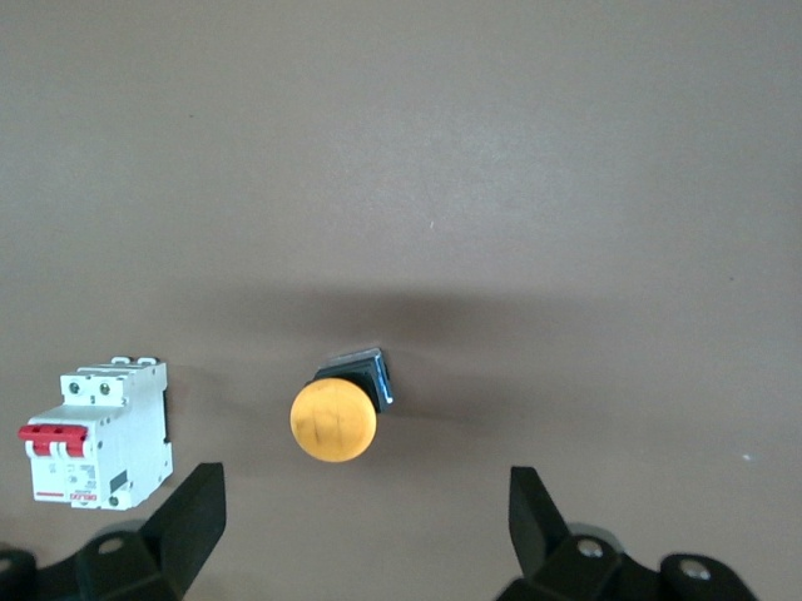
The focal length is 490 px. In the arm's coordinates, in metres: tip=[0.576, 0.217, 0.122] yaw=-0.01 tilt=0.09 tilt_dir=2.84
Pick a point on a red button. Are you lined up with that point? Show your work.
Red button: pixel (40, 435)
Going straight down, the gripper lands at: (402, 382)
Error right in the image ≈ -0.172 m
Error up in the image ≈ -0.010 m
Image right, in the arm's axes = (cos(yaw), sin(yaw)) = (cos(-0.01), sin(-0.01)) = (1.000, -0.010)
Image up, in the arm's axes = (-sin(yaw), cos(yaw)) = (0.010, 1.000)
Move = error right × image right + error up × image up = -0.172 × (1.000, -0.010) + (-0.010) × (0.010, 1.000) = (-0.172, -0.008) m
Goal = tip + move = (0.576, 0.217) + (-0.172, -0.008) = (0.404, 0.209) m
Length of the move = √((-0.172)² + (-0.008)²) = 0.172 m
Lined up (within 0.02 m)? 0.172 ≥ 0.02, so no
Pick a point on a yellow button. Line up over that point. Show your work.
Yellow button: pixel (332, 416)
Going straight down, the gripper lands at: (402, 382)
Error right in the image ≈ -0.025 m
Error up in the image ≈ 0.004 m
Image right, in the arm's axes = (cos(yaw), sin(yaw)) = (cos(-0.01), sin(-0.01)) = (1.000, -0.010)
Image up, in the arm's axes = (-sin(yaw), cos(yaw)) = (0.010, 1.000)
Move = error right × image right + error up × image up = -0.025 × (1.000, -0.010) + 0.004 × (0.010, 1.000) = (-0.025, 0.004) m
Goal = tip + move = (0.576, 0.217) + (-0.025, 0.004) = (0.551, 0.221) m
Length of the move = √((-0.025)² + 0.004²) = 0.025 m
Lined up before the move (within 0.02 m)? 0.025 ≥ 0.02, so no
